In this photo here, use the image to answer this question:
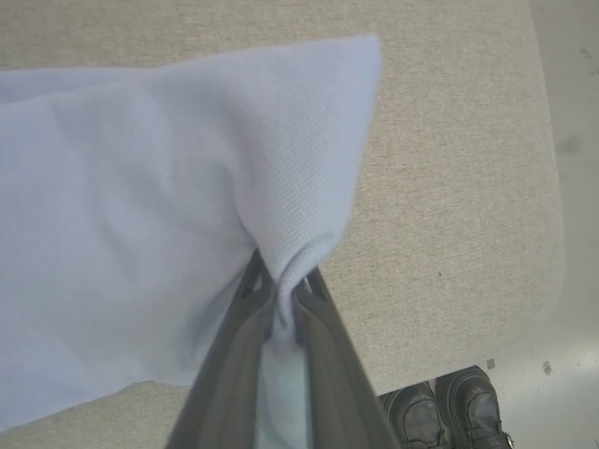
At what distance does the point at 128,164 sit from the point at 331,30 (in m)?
0.16

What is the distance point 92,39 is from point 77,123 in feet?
0.21

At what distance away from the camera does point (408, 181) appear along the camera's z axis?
0.801ft

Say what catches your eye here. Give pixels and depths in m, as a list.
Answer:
- garment (89, 206): 0.144 m

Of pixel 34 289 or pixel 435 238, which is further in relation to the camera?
pixel 435 238

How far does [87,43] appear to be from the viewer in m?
0.16

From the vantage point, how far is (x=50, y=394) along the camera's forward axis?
15.7cm

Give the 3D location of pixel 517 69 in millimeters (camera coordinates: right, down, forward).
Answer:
(182, -130, 268)

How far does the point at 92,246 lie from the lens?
5.75 inches

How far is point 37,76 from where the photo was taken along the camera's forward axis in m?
0.15

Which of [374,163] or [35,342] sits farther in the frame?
[374,163]

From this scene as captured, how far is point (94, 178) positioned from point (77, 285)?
5.6cm

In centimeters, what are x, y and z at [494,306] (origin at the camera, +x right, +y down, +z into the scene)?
(16.3, 6.9, 27.1)

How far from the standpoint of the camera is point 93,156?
0.14 m

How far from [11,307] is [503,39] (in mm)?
391

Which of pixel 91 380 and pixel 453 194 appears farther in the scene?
pixel 453 194

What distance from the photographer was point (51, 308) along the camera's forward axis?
147mm

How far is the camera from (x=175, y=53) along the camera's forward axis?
177 mm
